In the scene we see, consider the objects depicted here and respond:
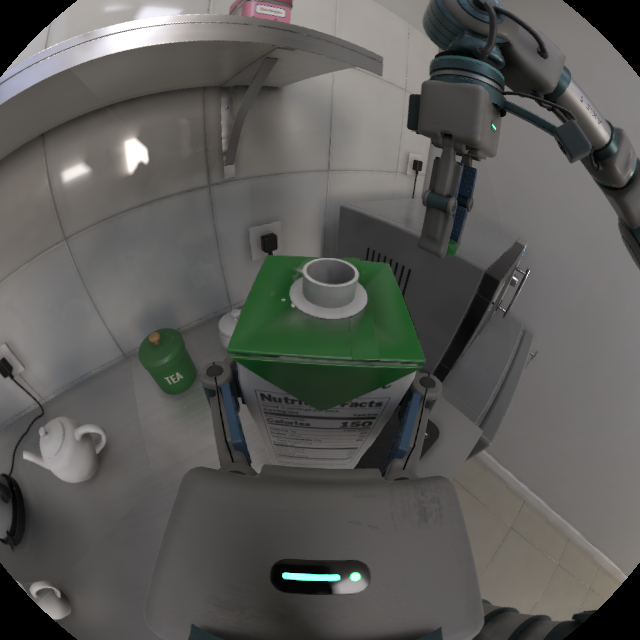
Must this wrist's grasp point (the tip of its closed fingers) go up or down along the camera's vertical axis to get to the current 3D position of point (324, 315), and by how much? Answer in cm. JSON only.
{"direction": "up", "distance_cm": 1.9}

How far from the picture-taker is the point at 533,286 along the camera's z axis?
2.016ft

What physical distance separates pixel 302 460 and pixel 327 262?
0.426 ft

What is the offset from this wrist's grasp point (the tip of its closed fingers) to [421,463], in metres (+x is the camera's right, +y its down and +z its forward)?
(0.164, 0.216, 0.187)

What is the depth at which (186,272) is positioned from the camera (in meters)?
0.459

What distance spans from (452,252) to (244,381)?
0.200 meters

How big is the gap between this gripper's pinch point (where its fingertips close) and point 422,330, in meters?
0.408

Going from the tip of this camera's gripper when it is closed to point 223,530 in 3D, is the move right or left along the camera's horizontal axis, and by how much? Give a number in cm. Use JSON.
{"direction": "left", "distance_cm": 2.1}

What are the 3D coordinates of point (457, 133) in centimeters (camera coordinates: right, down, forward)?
(9.5, -12.9, 11.3)

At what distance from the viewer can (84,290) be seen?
0.311 meters

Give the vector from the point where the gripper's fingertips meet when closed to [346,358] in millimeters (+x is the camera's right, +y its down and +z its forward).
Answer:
(7, -6, -62)

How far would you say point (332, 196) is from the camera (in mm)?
593

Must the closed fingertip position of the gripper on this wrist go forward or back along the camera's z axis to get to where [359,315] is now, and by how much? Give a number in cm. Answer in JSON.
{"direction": "back", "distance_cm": 4.8}

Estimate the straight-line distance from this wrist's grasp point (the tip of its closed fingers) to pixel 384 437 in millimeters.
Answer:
287

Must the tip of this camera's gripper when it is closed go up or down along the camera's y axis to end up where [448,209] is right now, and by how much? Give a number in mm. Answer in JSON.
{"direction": "up", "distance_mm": 101}

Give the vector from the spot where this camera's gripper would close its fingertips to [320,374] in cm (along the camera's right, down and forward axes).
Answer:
(-0.1, 0.0, -6.0)

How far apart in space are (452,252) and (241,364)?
0.200 m

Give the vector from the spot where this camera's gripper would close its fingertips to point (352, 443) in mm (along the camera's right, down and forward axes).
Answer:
(17, 51, -14)

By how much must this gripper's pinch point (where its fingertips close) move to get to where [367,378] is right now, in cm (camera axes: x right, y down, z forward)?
(1.4, 0.1, -5.9)

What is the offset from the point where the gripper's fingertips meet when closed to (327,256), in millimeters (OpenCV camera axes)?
(22, -209, 578)
